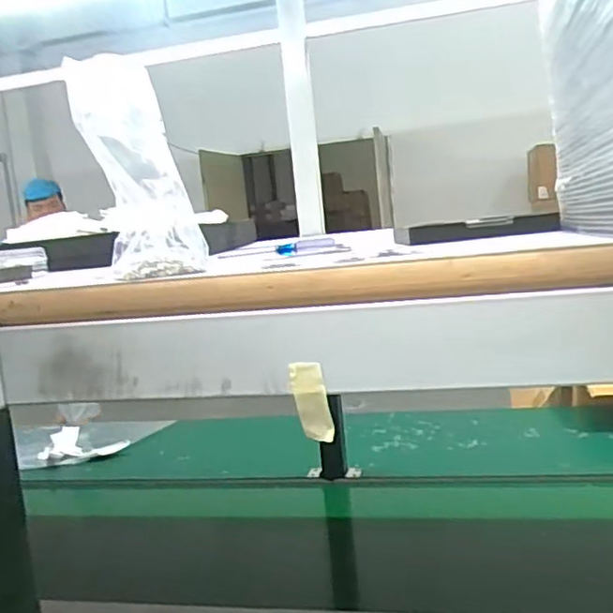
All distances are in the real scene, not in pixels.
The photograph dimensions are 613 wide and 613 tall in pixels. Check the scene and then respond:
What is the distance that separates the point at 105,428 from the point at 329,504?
68.2cm

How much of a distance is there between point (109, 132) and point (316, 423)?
20.8 cm

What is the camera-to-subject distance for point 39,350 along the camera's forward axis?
0.312m

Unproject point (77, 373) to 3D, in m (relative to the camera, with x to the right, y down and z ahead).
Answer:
(-0.113, 0.033, 0.316)

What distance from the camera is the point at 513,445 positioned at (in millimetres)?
1279

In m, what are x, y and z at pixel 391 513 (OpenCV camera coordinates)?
(0.167, 0.407, 1.265)

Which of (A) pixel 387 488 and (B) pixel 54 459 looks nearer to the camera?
(A) pixel 387 488

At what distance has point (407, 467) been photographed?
49.41 inches

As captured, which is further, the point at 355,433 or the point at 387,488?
the point at 355,433

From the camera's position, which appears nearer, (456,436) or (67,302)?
(67,302)

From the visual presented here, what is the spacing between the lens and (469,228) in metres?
0.514

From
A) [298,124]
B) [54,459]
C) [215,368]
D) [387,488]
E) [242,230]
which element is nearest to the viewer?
[215,368]

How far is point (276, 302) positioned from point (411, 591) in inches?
44.67

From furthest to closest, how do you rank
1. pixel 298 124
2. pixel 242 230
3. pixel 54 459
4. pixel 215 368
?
pixel 54 459 → pixel 298 124 → pixel 242 230 → pixel 215 368

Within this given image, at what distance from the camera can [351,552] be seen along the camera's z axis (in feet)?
4.179

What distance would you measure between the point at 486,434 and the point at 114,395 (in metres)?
1.155

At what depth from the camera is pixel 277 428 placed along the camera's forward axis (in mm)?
1570

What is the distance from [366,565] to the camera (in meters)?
1.273

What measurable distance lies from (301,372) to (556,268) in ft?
0.387

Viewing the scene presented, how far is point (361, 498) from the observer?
126.8 centimetres

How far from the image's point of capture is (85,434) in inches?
62.36

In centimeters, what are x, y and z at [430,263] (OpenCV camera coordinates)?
(5.2, -1.8, 27.0)

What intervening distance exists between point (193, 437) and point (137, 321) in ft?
3.913
